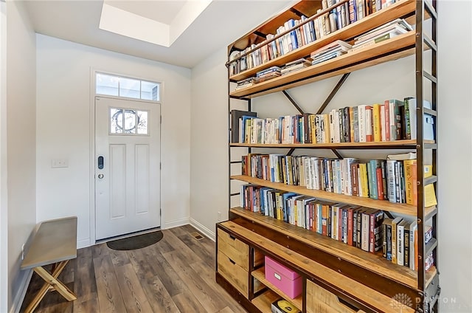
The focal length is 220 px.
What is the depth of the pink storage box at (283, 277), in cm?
150.3
